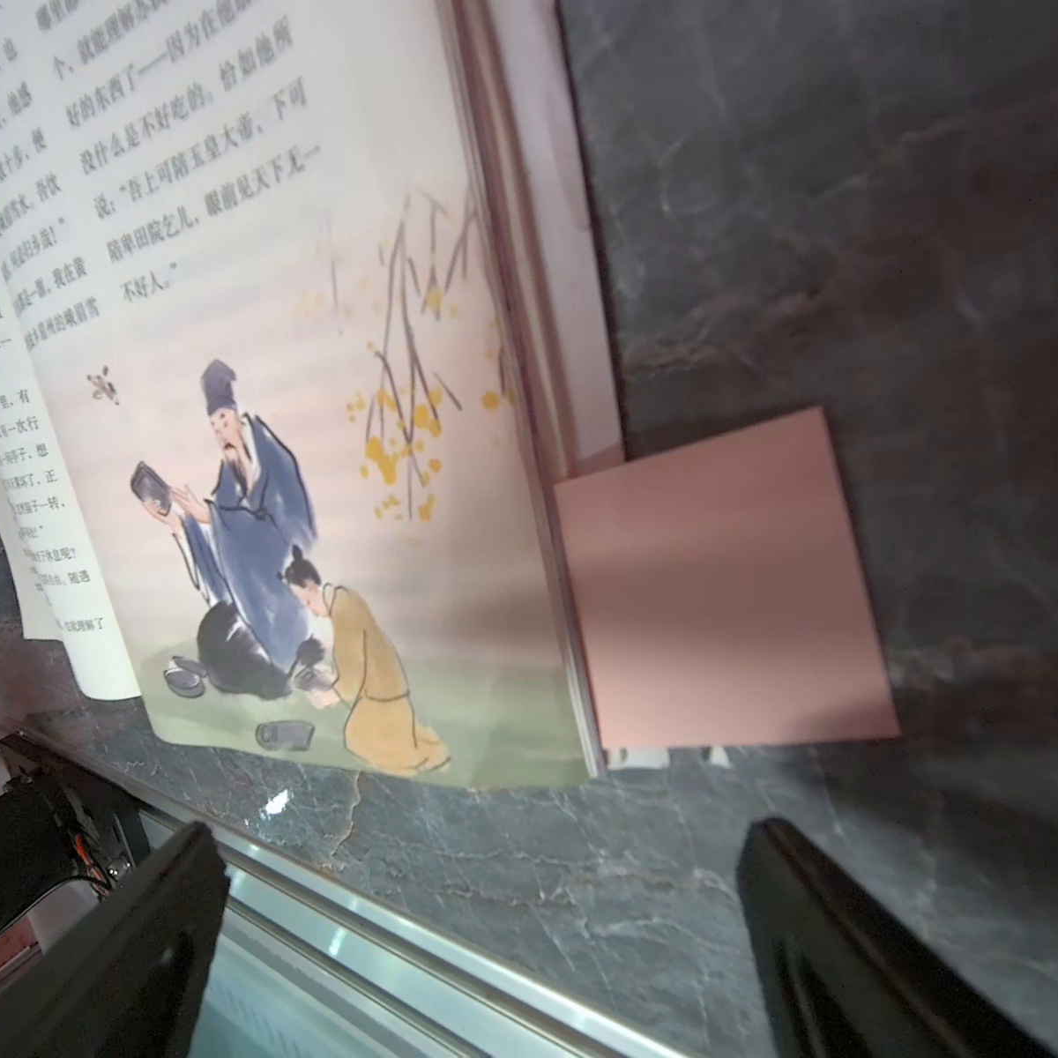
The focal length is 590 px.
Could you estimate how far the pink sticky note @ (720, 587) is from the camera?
About 10.4 cm from the camera.
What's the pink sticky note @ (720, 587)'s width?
The pink sticky note @ (720, 587): about 5.1 cm.
